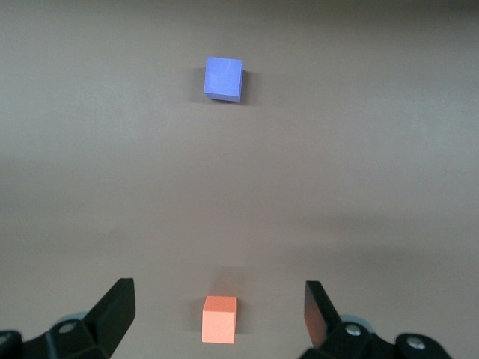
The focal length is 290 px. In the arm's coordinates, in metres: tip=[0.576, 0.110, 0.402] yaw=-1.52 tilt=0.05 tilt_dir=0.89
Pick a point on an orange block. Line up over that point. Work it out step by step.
Orange block: pixel (220, 308)
Spot straight below the gripper: (240, 193)
Gap right in the image ≈ -0.042 m
Gap up in the image ≈ -0.216 m
Image right, in the arm's axes = (cos(yaw), sin(yaw)) = (cos(-1.52), sin(-1.52)) = (0.051, -0.999)
Image up, in the arm's axes = (-sin(yaw), cos(yaw)) = (0.999, 0.051)
Move = gap right · image right + gap up · image up = -0.042 · (0.051, -0.999) + (-0.216) · (0.999, 0.051) = (-0.218, 0.031) m
Target = tip + move = (0.576, 0.110) + (-0.218, 0.031) = (0.358, 0.141) m
Distance to move = √((-0.218)² + 0.031²) = 0.220 m
Already lined up (within 0.02 m)? 0.220 ≥ 0.02, so no
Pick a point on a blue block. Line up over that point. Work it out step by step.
Blue block: pixel (223, 76)
Spot straight below the gripper: (240, 193)
Gap right in the image ≈ -0.025 m
Gap up in the image ≈ 0.207 m
Image right, in the arm's axes = (cos(yaw), sin(yaw)) = (cos(-1.52), sin(-1.52)) = (0.051, -0.999)
Image up, in the arm's axes = (-sin(yaw), cos(yaw)) = (0.999, 0.051)
Move = gap right · image right + gap up · image up = -0.025 · (0.051, -0.999) + 0.207 · (0.999, 0.051) = (0.206, 0.036) m
Target = tip + move = (0.576, 0.110) + (0.206, 0.036) = (0.782, 0.146) m
Distance to move = √(0.206² + 0.036²) = 0.209 m
Already lined up (within 0.02 m)? 0.209 ≥ 0.02, so no
